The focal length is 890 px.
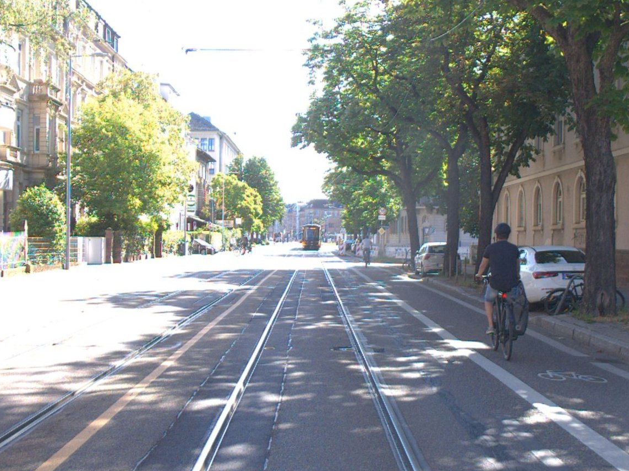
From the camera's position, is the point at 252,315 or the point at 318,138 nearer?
the point at 252,315

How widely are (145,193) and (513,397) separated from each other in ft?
138

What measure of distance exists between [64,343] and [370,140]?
34.4m

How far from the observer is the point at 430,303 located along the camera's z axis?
22450mm

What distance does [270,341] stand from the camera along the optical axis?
1369 centimetres

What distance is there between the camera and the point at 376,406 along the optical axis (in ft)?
27.6

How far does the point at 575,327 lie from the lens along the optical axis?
15.8 meters

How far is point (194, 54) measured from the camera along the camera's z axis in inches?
785

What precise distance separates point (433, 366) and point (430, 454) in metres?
4.50

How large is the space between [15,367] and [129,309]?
8.45 m

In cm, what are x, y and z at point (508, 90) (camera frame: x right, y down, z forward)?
(561, -398, 2581)

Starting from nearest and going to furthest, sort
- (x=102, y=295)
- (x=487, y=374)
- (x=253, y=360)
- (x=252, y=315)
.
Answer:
1. (x=487, y=374)
2. (x=253, y=360)
3. (x=252, y=315)
4. (x=102, y=295)

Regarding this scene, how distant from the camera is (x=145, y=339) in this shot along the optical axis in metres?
13.7

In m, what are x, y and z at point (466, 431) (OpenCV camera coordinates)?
(1.26, 1.55, 7.40)

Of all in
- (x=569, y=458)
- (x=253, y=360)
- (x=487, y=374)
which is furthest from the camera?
(x=253, y=360)

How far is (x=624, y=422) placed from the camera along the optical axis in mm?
8041

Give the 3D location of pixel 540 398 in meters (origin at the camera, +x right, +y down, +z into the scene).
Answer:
(2.27, 1.57, 9.02)

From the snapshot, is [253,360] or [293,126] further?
[293,126]

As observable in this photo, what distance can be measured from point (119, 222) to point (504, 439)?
148 ft

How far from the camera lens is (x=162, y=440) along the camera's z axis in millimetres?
6908

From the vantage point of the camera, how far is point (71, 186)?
2215 inches

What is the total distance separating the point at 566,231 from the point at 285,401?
27.7m

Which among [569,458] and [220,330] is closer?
[569,458]
